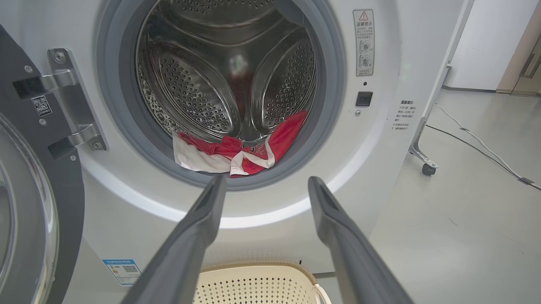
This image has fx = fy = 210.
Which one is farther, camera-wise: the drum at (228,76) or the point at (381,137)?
the drum at (228,76)
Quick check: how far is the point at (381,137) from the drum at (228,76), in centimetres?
approximately 47.1 cm
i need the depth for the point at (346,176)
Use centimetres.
approximately 32.6 cm
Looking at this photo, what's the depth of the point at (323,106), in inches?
approximately 10.8 in
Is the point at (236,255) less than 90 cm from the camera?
yep
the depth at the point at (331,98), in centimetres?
approximately 26.6 cm
